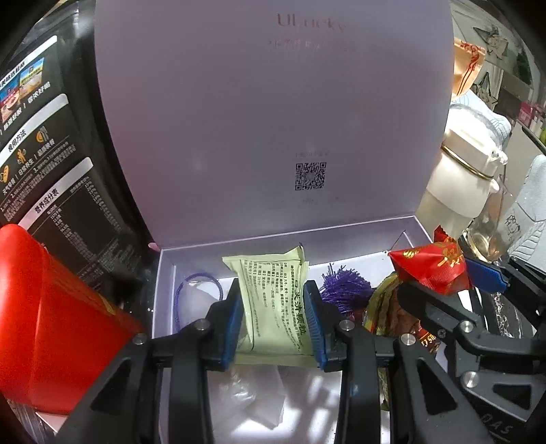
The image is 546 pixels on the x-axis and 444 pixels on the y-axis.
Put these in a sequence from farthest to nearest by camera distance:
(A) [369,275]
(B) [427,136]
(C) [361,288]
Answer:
(A) [369,275] > (C) [361,288] > (B) [427,136]

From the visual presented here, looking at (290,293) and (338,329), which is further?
(290,293)

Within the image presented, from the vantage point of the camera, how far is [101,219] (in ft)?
0.376

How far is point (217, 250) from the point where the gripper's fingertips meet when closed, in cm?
5.0

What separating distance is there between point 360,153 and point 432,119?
0.067 meters

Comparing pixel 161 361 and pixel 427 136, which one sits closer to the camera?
pixel 161 361

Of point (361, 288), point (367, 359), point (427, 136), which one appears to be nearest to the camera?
point (367, 359)

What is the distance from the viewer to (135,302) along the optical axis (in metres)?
0.165

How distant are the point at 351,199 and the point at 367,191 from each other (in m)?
0.013

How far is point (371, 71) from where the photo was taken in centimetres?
7.7

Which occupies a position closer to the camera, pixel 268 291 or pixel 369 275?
pixel 268 291

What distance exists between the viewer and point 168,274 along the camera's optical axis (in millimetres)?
139

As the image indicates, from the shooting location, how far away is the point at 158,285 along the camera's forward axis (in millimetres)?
124

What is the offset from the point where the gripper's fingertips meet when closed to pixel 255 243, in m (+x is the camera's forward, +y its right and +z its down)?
(0.021, -0.012, -0.026)

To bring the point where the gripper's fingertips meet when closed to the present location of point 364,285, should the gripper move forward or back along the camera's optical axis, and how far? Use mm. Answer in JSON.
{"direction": "forward", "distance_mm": 34}

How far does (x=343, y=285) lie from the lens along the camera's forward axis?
168 mm

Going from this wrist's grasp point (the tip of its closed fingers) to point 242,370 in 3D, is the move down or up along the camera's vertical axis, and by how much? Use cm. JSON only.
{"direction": "down", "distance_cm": 7.3}

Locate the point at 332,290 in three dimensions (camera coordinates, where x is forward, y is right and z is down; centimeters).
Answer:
(16.7, 5.1, 5.0)

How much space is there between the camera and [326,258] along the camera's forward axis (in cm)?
18.4

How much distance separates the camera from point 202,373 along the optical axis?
0.053 m

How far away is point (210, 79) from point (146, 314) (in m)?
0.192

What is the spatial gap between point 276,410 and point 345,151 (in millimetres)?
185

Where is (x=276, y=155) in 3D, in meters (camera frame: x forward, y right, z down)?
(0.108, 0.003, -0.041)

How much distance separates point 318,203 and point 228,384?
0.151 meters

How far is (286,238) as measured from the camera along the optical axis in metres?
0.154

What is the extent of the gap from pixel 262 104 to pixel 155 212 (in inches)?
3.60

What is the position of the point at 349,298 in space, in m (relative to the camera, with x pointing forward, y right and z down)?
(0.156, 0.063, 0.055)
